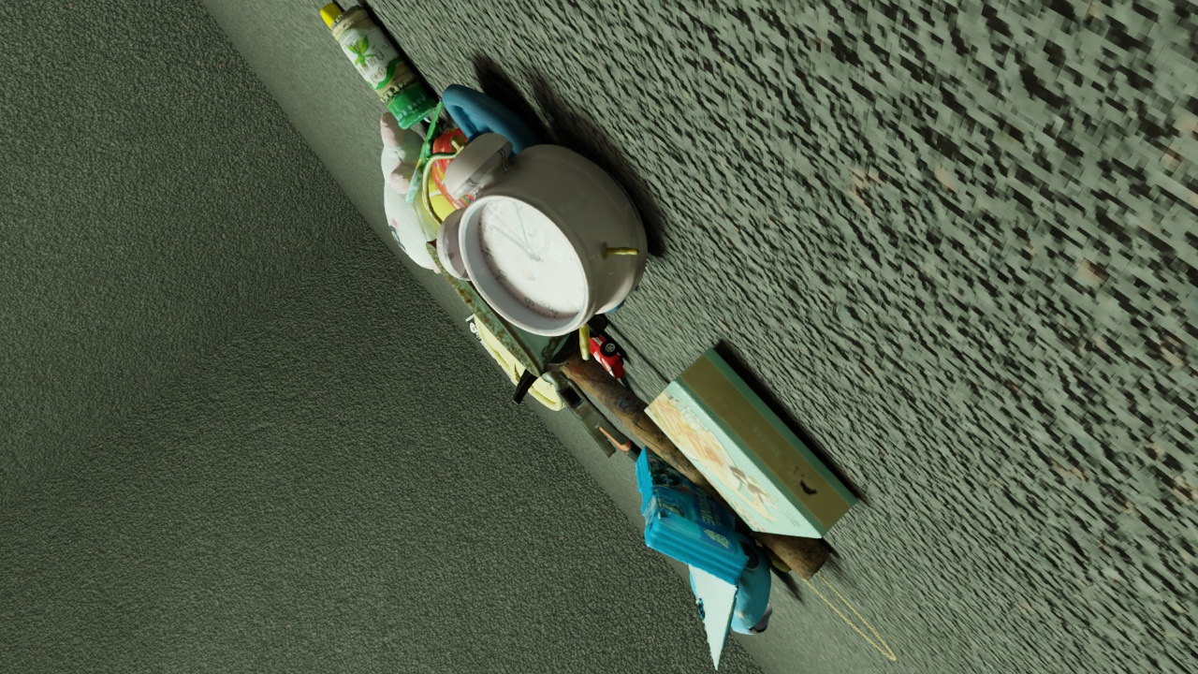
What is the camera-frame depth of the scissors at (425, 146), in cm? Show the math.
Edge pixels: (442, 102), (409, 202)
Actual span parallel to the image plane ≈ 9.9 cm
Span in pixels = sqrt((442 - 409)^2 + (202 - 102)^2) = 105 px
Focal length ≈ 860 px
Distance from the camera = focal length * actual span / span in pixels = 860 * 9.9 / 105 = 81.1 cm
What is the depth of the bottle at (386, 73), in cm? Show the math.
Edge pixels: (333, 2), (424, 119)
Actual span parallel to the image plane ≈ 13.4 cm
Span in pixels = sqrt((424 - 333)^2 + (119 - 2)^2) = 148 px
Distance from the camera = focal length * actual span / span in pixels = 860 * 13.4 / 148 = 77.9 cm
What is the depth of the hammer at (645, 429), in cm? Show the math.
Edge pixels: (563, 347), (819, 567)
Actual span parallel to the image plane ≈ 31.4 cm
Span in pixels = sqrt((819 - 563)^2 + (567 - 347)^2) = 338 px
Distance from the camera = focal length * actual span / span in pixels = 860 * 31.4 / 338 = 79.9 cm
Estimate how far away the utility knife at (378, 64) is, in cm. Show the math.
Edge pixels: (332, 2), (423, 119)
Actual span parallel to the image plane ≈ 14.7 cm
Span in pixels = sqrt((423 - 332)^2 + (119 - 2)^2) = 148 px
Distance from the camera = focal length * actual span / span in pixels = 860 * 14.7 / 148 = 85.4 cm
